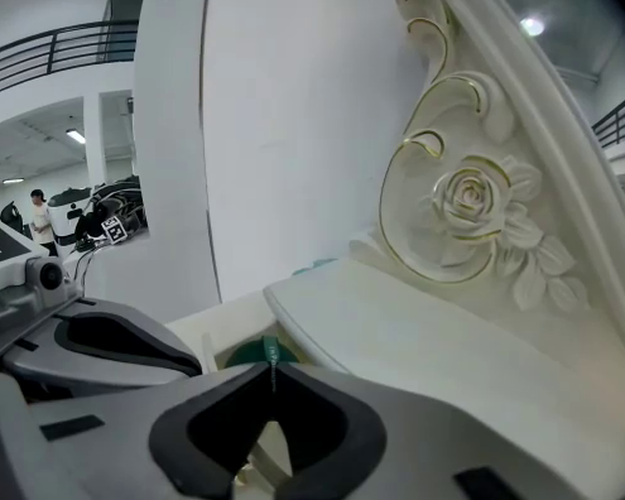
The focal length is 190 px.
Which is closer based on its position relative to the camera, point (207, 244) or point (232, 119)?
point (232, 119)

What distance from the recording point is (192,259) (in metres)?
0.714

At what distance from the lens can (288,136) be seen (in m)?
0.324

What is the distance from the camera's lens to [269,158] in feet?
1.223

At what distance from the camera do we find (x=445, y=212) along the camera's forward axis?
0.146 m

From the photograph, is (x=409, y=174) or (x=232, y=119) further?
(x=232, y=119)

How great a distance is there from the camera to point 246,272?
565 mm

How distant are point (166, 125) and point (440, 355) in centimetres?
88.1

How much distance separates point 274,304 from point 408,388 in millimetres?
112

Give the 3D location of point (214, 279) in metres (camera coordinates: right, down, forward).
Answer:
(-0.461, 0.137, 0.810)

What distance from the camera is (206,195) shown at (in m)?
0.687

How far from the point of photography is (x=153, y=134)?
0.476 metres

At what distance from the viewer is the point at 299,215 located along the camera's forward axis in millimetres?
348

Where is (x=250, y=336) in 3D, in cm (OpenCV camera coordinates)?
(-4.8, 6.9, 13.7)

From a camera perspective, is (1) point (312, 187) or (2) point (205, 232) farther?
(2) point (205, 232)

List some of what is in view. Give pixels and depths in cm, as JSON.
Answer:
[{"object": "tiny marker", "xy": [111, 227], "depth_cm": 45.6}]

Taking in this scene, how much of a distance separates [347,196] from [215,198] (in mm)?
556

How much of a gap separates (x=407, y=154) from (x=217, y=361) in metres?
0.236
